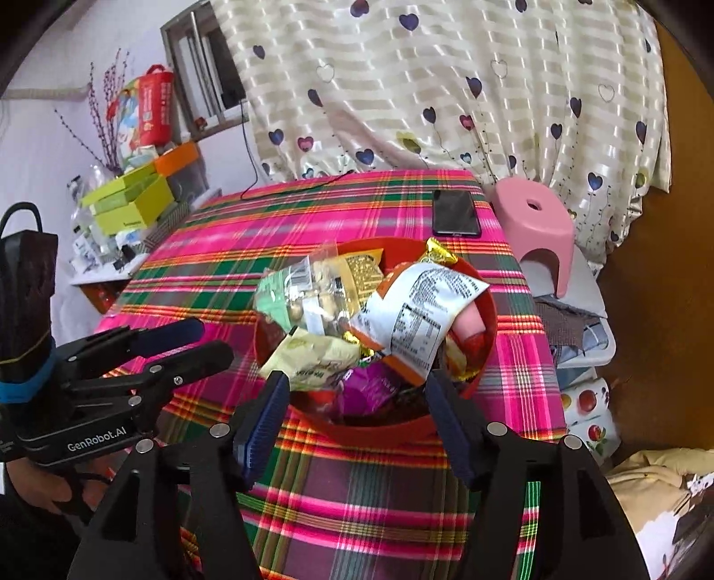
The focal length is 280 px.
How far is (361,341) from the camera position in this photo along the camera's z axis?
0.209 m

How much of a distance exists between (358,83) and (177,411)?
0.734m

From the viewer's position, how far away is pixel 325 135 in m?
0.677

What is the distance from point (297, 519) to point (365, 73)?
808mm

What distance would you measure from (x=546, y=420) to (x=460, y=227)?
296 mm

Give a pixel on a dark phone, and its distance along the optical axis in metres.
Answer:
(456, 212), 0.414 metres

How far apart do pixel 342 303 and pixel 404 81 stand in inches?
24.58

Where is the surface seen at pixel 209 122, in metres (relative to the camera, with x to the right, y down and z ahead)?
(-0.526, -0.651, 0.722)

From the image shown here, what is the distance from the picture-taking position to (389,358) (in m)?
0.185

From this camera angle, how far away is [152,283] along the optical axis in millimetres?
452

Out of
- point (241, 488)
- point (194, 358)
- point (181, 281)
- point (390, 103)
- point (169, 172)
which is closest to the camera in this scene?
point (241, 488)

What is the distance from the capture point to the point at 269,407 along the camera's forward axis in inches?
3.56

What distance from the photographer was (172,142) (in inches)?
25.75

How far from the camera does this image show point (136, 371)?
295 mm

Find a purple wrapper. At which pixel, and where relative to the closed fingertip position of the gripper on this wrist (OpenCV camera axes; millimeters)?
(368, 386), offset (8, 22, 59)

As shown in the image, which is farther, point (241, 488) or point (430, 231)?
point (430, 231)

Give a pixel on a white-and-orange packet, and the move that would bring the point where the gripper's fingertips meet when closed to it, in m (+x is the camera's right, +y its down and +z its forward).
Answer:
(420, 308), offset (0.042, -0.033, 0.053)

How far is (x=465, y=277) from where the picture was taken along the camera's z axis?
191mm

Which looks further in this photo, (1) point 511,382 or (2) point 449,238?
(2) point 449,238

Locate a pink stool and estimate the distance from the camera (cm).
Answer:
(536, 223), 47.1 cm

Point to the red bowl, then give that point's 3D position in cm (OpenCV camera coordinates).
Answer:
(484, 312), at (11.7, 0.9, 23.1)

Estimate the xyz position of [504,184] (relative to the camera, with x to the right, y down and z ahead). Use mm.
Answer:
(384, -308, 585)
